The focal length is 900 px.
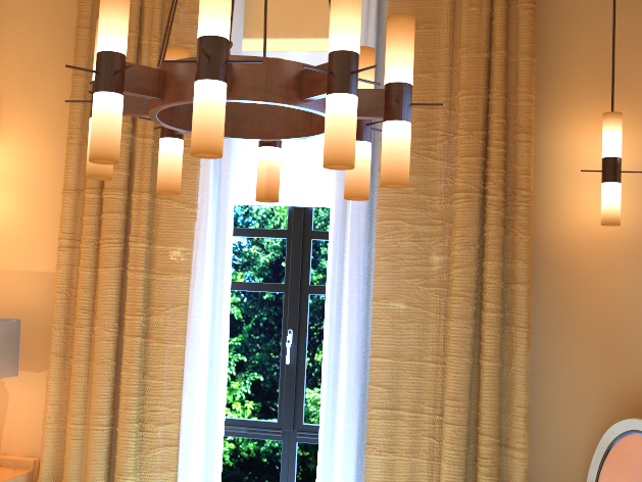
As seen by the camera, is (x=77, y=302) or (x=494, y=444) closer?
(x=494, y=444)

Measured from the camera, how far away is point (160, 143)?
3221 mm

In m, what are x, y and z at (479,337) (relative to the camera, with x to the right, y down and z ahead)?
(0.76, 0.46, 4.47)

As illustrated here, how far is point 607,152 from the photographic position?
4375 mm

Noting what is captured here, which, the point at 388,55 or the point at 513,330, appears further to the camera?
the point at 513,330

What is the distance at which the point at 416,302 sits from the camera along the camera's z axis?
450 cm

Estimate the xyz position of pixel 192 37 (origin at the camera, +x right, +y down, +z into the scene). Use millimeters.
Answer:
(-680, -1078, 4729)

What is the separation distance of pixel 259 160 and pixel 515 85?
68.8 inches

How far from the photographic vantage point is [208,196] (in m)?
4.65

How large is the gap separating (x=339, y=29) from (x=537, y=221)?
2421mm

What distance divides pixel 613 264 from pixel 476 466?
3.89 ft

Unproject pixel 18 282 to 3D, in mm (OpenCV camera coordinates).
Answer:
(-1670, 230, 4890)

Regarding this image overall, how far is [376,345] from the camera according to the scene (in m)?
4.51

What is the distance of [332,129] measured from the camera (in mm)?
2458

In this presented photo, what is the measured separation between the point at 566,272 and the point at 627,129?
77 centimetres

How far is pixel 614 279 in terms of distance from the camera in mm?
4552

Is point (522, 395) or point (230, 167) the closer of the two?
point (522, 395)

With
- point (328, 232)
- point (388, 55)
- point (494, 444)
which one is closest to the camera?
point (388, 55)

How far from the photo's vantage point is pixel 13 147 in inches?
195

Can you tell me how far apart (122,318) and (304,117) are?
2.03 meters

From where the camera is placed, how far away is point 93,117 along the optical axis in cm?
254

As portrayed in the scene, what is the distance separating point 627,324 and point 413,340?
1.03 m

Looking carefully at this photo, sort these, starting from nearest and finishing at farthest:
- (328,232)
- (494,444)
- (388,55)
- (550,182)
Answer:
(388,55) → (494,444) → (550,182) → (328,232)
